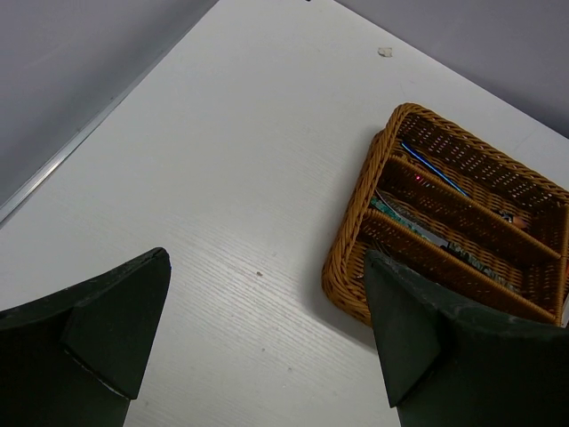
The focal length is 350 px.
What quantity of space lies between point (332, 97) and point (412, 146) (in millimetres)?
137

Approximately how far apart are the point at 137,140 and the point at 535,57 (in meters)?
0.61

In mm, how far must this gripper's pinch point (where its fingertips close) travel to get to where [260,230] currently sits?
262

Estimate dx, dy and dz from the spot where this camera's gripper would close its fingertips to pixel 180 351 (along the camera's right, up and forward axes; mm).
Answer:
(-90, -117, 194)

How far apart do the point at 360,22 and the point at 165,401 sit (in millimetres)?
624

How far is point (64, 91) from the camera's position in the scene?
15.51 inches

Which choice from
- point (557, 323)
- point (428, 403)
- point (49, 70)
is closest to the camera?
point (428, 403)

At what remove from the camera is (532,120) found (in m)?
0.61

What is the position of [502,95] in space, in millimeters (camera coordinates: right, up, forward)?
(402, 216, 617)

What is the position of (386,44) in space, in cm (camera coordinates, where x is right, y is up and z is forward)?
(18.5, 29.4, 58.9)

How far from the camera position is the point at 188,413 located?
32.6 centimetres

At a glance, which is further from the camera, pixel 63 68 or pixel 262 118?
pixel 262 118

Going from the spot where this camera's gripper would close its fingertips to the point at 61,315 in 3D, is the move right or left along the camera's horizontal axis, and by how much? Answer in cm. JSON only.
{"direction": "left", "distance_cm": 4.3}

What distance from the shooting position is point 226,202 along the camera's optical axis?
414 mm

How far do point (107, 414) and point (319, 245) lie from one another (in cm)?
34.0

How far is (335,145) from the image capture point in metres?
0.48

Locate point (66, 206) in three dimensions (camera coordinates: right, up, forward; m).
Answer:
(-0.225, 0.011, 0.369)

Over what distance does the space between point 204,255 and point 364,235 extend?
7.37 inches

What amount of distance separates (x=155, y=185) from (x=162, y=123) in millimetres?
87

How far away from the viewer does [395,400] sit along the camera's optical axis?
4.30 inches

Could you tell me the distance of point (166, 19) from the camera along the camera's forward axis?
1.627 feet

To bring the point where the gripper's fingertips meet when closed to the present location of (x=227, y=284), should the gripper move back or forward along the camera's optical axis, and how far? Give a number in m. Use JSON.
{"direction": "forward", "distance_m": 0.229}

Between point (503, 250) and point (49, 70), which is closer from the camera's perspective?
point (49, 70)

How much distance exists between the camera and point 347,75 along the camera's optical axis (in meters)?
0.54

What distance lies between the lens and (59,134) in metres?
0.41

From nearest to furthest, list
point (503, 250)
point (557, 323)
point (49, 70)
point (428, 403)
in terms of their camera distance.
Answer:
point (428, 403) → point (49, 70) → point (557, 323) → point (503, 250)
